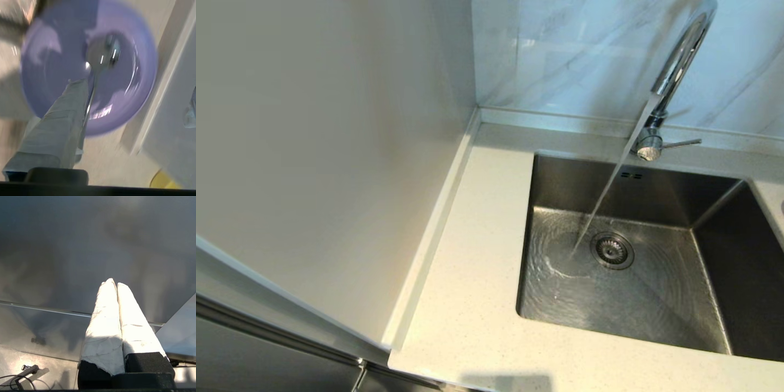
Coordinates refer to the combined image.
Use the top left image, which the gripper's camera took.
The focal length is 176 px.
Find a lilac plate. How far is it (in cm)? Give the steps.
Pixel: (57, 54)
Edges: (20, 68), (157, 68)
Size in the image = 157 − 20 = 137 px
True size ≈ 20.0 cm
Depth = focal length × true size / size in the image = 176 × 20.0 / 137 = 25.7 cm
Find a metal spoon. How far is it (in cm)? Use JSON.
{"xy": [103, 54], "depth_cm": 26.5}
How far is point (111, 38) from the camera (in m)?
0.267
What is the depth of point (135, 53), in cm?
28.8
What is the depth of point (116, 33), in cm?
26.8
